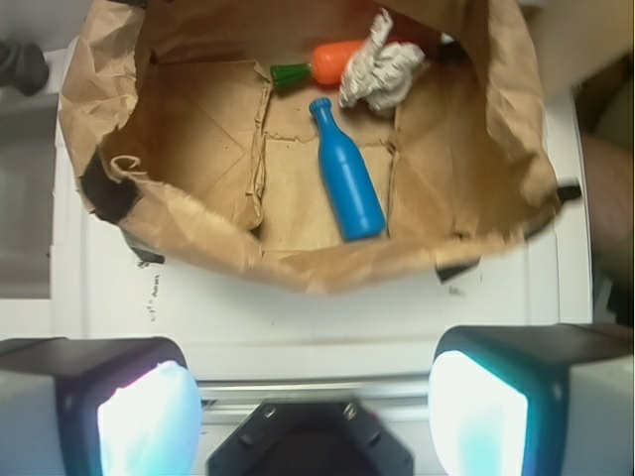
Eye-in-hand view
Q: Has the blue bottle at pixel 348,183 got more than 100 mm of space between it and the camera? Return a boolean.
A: True
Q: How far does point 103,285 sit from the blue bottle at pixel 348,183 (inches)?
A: 8.1 in
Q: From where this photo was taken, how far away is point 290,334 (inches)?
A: 10.0 in
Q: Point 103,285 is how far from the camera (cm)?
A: 25.3 cm
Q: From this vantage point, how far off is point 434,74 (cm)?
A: 25.8 cm
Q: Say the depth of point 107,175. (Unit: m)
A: 0.129 m
